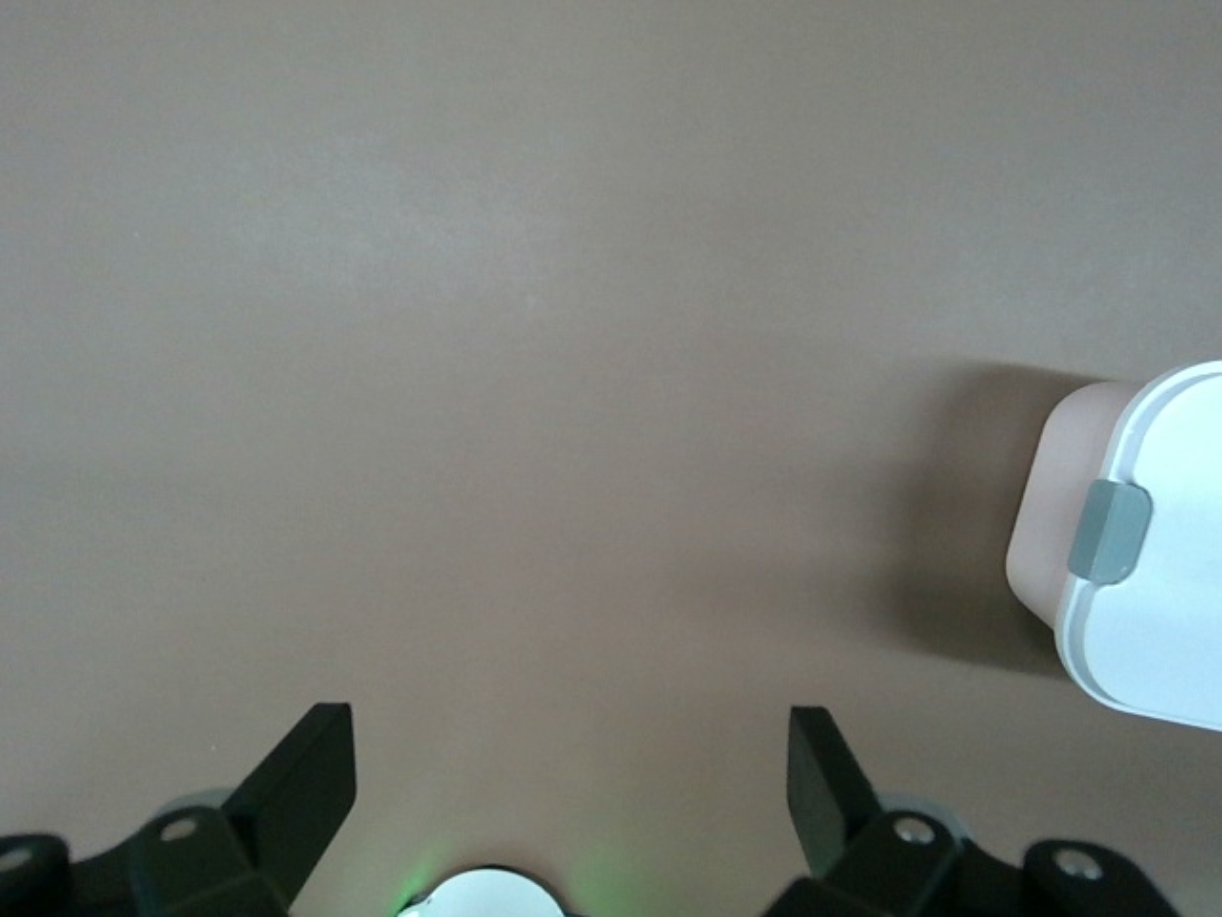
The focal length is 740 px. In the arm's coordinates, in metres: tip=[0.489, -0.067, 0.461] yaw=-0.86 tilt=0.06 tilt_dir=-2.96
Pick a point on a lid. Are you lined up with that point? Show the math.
Lid: pixel (1138, 619)
Spot straight below the gripper: (621, 468)
Offset right in the image ~ 0.312 m
Offset up in the image ~ -0.073 m
Image right, in the arm's axes = (cos(yaw), sin(yaw)) = (cos(-0.86), sin(-0.86)) = (0.652, -0.758)
Image up, in the arm's axes = (-sin(yaw), cos(yaw)) = (0.758, 0.652)
Move = offset right * image right + offset up * image up = 0.312 * (0.652, -0.758) + (-0.073) * (0.758, 0.652) = (0.148, -0.284) m
Target = tip + move = (0.489, -0.067) + (0.148, -0.284) = (0.637, -0.351) m
Length of the move = sqrt(0.148**2 + (-0.284)**2) = 0.320 m
Lined up (within 0.02 m)? 0.320 >= 0.02, so no
